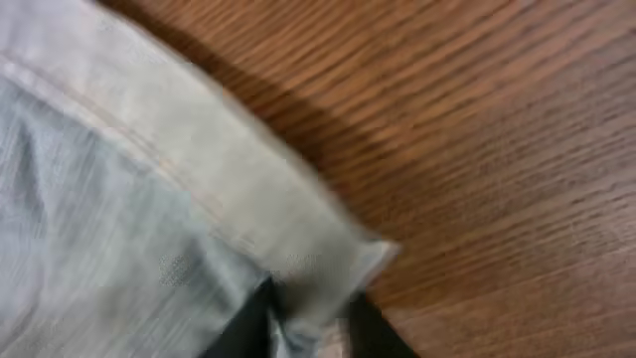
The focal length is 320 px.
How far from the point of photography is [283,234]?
90 mm

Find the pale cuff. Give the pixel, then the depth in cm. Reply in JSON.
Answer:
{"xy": [297, 248], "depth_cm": 9.0}

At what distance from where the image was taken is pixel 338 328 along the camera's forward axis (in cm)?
9.8

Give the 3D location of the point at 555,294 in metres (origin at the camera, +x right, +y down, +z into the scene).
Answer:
(0.063, 0.031, 0.084)

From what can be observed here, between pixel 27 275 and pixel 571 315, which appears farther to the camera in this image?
pixel 27 275

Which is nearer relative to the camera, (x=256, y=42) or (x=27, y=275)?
(x=256, y=42)

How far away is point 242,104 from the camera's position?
0.299 ft

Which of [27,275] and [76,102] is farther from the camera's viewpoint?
[27,275]

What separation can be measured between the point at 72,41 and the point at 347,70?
0.079m

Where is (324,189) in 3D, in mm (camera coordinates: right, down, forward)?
(3, 3, 90)

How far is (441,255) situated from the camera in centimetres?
8.8

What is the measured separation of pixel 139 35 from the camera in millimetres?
89

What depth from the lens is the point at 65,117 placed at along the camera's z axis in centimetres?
9.8

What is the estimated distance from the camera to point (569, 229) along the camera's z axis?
80 mm

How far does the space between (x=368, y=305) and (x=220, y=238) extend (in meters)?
0.047

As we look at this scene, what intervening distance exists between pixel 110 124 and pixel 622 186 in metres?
0.136

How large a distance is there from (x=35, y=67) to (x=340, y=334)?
0.123 metres

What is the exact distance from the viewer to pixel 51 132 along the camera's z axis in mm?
101
